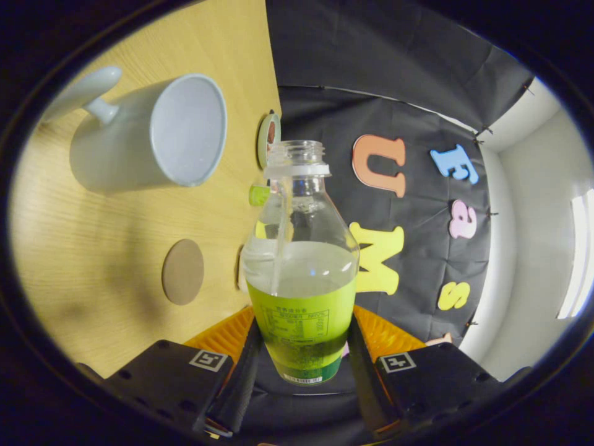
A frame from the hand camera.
Which is the far one, the coaster at 183,271 or the bottle at 302,266? Return JSON.
Answer:
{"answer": "coaster"}
Tell me the distance from the viewpoint to point 368,108. (in cm) Return JSON.
Answer:
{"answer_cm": 77.6}
Which has the larger distance to the camera, point 332,335 or point 352,148? Return JSON.
Answer:
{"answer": "point 352,148"}
how much behind point 223,329 is point 161,262
(in cm) Return JSON.
Answer:
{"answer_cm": 12.4}
Point 203,292 or point 251,261, which one's closer? Return JSON.
Answer:
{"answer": "point 251,261"}
Calculate the distance from point 223,329 to the coaster at 183,271. (in cm) Return JSON.
Answer:
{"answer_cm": 22.7}
